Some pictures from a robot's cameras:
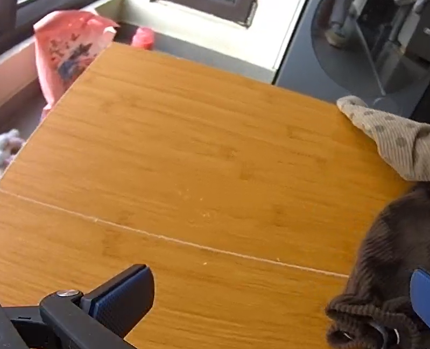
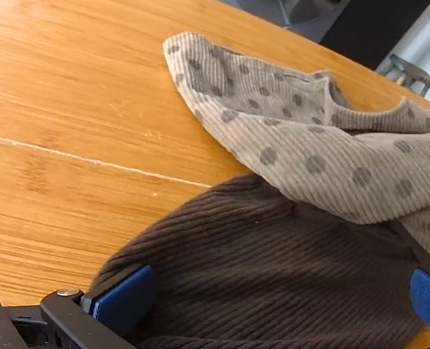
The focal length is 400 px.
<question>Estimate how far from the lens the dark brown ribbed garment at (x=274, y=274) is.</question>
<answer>The camera is 14.6 cm from the dark brown ribbed garment at (x=274, y=274).</answer>
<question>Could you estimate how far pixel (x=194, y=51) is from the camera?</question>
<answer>The depth is 25.7 cm.</answer>
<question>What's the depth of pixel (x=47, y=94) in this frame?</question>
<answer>It's roughly 19.6 cm from the lens.</answer>
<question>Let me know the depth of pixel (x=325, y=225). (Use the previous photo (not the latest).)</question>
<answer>It's 29.5 cm away.</answer>
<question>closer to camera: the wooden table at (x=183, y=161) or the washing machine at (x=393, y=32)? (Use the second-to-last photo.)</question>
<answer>Looks like the wooden table.</answer>
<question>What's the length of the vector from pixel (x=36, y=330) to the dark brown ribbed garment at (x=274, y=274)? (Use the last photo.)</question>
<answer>It comes to 8.9 cm.</answer>
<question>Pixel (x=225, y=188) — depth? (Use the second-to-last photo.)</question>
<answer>29.9 cm from the camera.</answer>
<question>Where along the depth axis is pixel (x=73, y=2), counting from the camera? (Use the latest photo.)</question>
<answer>Looks like 26.4 cm.</answer>
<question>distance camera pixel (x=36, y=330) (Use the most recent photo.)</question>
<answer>Around 9.0 cm.</answer>
